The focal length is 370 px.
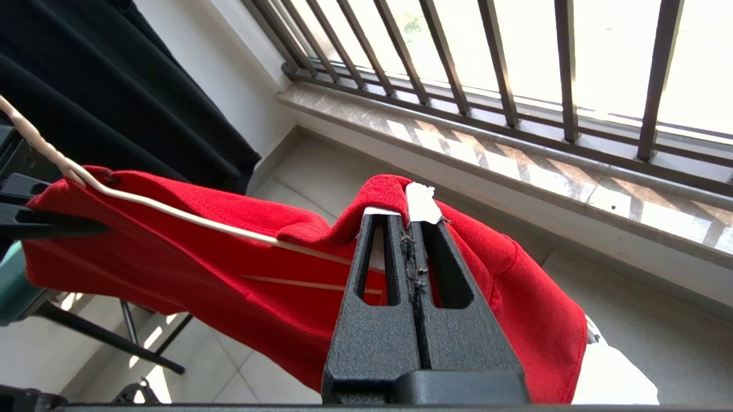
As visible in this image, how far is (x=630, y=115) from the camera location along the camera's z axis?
0.646 metres

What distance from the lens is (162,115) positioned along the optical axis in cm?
66.3

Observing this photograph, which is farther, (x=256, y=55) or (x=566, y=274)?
(x=256, y=55)

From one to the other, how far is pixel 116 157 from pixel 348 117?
0.737m

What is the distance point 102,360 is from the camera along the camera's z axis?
152.2 cm

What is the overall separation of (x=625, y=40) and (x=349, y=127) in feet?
2.733

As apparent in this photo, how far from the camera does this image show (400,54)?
888 mm

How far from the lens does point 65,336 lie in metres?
1.428

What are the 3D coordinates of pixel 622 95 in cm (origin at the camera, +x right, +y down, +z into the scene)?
(43.7, -19.2, 63.8)

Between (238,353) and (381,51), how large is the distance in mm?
1082

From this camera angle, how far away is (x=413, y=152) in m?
1.085

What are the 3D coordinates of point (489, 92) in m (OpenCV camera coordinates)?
(0.273, -0.259, 0.846)

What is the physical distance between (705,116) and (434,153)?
53.4cm

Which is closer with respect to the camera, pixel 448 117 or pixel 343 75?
pixel 448 117

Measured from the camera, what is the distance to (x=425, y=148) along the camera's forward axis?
0.991 metres

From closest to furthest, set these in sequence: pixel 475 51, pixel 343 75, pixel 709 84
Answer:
pixel 709 84
pixel 475 51
pixel 343 75

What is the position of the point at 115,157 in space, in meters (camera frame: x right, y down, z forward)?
(-0.429, -0.081, 0.612)

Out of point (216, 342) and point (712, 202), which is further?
point (216, 342)

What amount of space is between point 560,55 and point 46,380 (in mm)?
2031

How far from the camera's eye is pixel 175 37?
1.349m

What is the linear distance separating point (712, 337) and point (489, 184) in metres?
0.531

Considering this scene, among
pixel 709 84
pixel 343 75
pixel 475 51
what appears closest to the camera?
pixel 709 84

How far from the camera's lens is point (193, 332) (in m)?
1.418
